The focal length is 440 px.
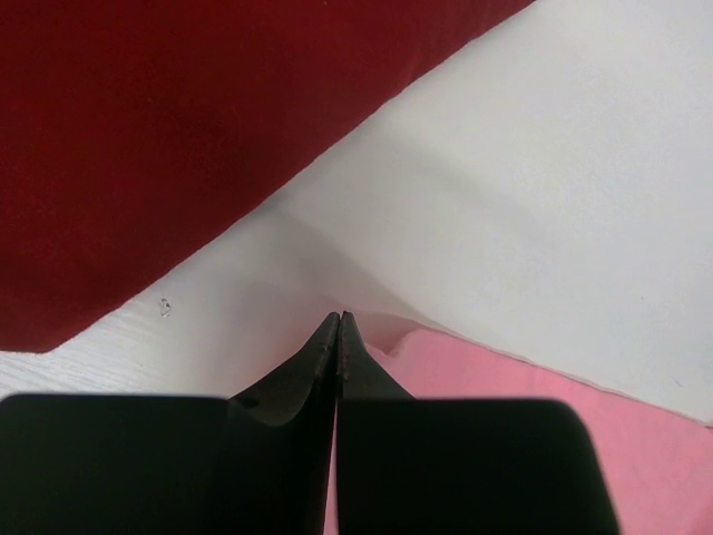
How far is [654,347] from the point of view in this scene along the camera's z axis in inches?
10.81

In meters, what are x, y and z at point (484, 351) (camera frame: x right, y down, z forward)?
(0.068, 0.043, 0.233)

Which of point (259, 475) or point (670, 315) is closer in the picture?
point (259, 475)

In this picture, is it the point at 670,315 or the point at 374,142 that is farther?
the point at 670,315

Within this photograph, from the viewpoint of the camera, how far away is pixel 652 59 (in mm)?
226

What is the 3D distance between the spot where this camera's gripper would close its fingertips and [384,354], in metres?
0.072

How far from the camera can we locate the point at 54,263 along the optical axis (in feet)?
0.411

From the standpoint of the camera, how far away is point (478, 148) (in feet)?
0.678

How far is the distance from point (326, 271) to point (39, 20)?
127 mm

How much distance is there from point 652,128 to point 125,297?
26.9cm

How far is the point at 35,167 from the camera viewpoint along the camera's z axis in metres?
0.118

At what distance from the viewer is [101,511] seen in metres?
0.029

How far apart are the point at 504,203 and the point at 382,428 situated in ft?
0.666

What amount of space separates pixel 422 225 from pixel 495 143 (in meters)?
0.053

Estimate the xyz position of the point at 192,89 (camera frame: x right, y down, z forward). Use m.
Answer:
(-0.047, -0.052, 0.125)

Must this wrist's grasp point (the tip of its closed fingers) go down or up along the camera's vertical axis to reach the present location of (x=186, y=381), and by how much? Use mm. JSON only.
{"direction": "down", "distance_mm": 31}

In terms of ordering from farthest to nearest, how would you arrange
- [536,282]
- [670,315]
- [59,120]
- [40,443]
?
[670,315]
[536,282]
[59,120]
[40,443]

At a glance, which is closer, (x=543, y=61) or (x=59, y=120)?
(x=59, y=120)

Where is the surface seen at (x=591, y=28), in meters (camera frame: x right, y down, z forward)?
(0.114, -0.118, 0.211)

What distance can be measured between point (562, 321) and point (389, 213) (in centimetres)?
12.3

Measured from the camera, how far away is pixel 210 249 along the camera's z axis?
17.9 centimetres

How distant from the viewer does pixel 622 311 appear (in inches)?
10.19

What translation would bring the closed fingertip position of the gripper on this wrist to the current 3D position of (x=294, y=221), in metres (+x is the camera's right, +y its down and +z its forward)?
(-0.020, -0.038, 0.038)

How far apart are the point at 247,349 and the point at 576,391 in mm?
196

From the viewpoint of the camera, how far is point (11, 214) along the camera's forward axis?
0.119 m

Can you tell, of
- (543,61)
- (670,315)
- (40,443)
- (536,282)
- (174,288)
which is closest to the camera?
(40,443)

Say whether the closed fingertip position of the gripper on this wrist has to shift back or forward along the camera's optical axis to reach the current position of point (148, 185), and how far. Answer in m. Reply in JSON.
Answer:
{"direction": "back", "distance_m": 0.021}
